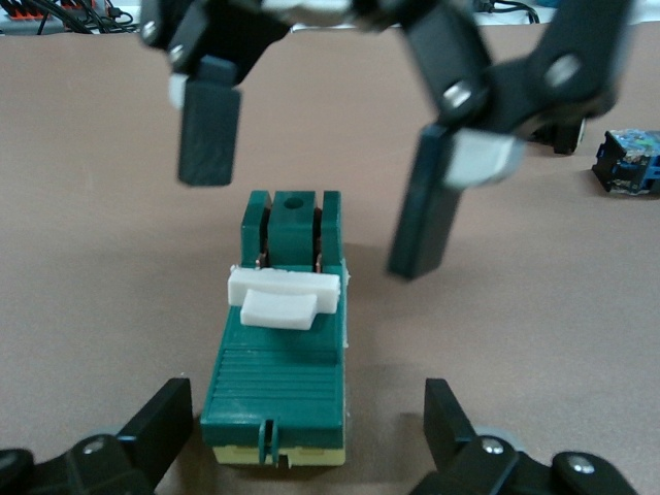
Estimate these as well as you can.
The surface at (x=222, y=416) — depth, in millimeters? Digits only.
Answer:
118
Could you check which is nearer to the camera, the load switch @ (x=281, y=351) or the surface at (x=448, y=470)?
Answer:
surface at (x=448, y=470)
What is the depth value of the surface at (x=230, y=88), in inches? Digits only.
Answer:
6.1
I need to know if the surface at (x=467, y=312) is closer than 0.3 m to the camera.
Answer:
Yes
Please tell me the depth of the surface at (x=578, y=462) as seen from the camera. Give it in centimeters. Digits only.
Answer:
9.6
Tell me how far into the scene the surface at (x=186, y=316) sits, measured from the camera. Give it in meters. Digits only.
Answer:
0.188
